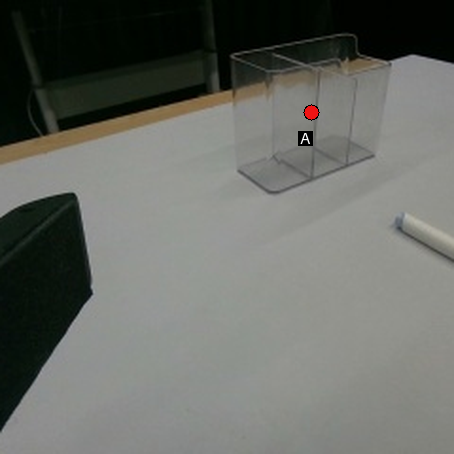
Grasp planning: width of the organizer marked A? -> 134 millimeters
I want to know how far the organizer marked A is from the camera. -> 329 millimeters
